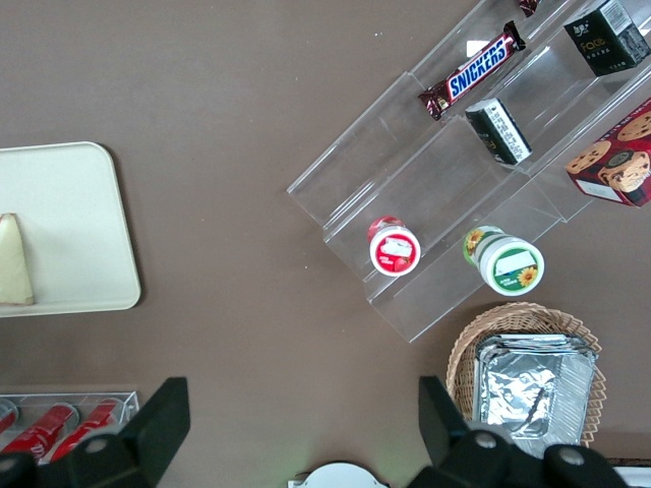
Find the distance between point (x=142, y=79) and the camera.
a. 5.8 centimetres b. 12.3 centimetres c. 55.7 centimetres d. 26.1 centimetres
=> c
Checking: how far is point (x=447, y=73) from point (x=149, y=172)?
a. 67.6 centimetres b. 44.1 centimetres c. 28.7 centimetres d. 18.7 centimetres
=> b
ok so point (x=89, y=246) and point (x=469, y=103), which one is further away from the camera in this shot
a. point (x=89, y=246) b. point (x=469, y=103)
=> a
Say how far point (x=142, y=79) is from point (x=408, y=312).
a. 50.4 centimetres b. 31.7 centimetres c. 80.2 centimetres
=> a
What's the distance from my viewpoint to point (x=295, y=47)?
a. 132.3 centimetres b. 53.9 centimetres c. 84.5 centimetres
=> b
Could you estimate how far point (x=149, y=172) is from the camera?
a. 234.5 centimetres b. 117.6 centimetres c. 59.0 centimetres d. 467.3 centimetres
=> c
For this image, determine the depth of point (x=447, y=73).
a. 54.1 centimetres b. 77.7 centimetres
=> a
